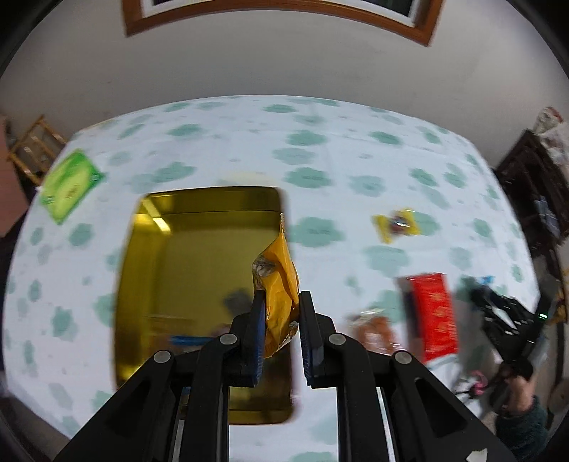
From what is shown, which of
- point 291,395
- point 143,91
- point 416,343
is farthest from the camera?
point 143,91

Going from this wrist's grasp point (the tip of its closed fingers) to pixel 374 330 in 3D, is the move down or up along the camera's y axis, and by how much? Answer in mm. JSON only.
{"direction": "down", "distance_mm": 59}

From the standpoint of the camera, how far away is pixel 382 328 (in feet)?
0.673

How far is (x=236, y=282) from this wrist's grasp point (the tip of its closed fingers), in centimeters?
11.9

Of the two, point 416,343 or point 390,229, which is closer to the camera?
point 416,343

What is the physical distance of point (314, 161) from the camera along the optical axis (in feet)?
1.085

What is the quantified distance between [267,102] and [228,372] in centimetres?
49.7

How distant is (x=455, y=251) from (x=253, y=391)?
354 millimetres

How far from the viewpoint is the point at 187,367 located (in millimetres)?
66

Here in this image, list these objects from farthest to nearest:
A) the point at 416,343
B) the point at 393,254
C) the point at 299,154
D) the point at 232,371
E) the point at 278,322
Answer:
the point at 299,154
the point at 393,254
the point at 416,343
the point at 278,322
the point at 232,371

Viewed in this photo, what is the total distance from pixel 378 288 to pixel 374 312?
0.032 meters

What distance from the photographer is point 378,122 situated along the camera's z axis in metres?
0.419

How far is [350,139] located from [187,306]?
0.385 m

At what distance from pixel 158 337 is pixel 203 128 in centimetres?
36.3

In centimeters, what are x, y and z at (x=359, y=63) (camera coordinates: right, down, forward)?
(38.8, -91.0, 79.4)

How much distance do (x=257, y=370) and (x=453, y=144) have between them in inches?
27.53

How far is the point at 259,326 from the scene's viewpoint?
0.088 metres

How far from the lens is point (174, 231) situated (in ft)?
0.847

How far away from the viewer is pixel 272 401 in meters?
0.181

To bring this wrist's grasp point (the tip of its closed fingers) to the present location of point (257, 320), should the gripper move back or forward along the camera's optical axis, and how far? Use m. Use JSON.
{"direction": "back", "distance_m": 0.042}

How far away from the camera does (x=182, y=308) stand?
218 mm

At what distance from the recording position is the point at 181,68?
0.751m

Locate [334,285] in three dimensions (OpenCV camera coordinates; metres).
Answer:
(0.059, 0.050, 0.243)

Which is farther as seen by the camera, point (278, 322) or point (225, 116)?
point (225, 116)

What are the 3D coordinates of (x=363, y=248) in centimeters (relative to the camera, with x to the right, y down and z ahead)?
(10.2, 0.8, 26.7)

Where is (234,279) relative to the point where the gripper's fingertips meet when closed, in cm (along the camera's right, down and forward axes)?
(-5.4, 0.7, 10.8)

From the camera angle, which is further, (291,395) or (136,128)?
(136,128)
